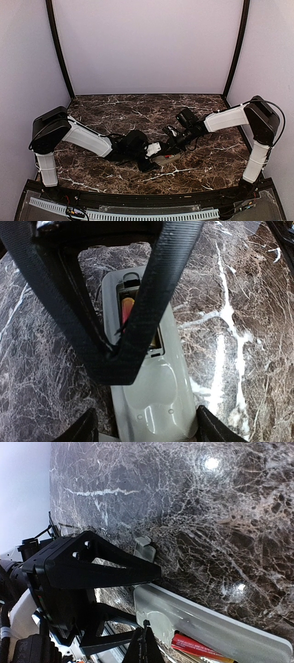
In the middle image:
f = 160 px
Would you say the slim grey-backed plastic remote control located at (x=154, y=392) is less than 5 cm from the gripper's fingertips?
yes

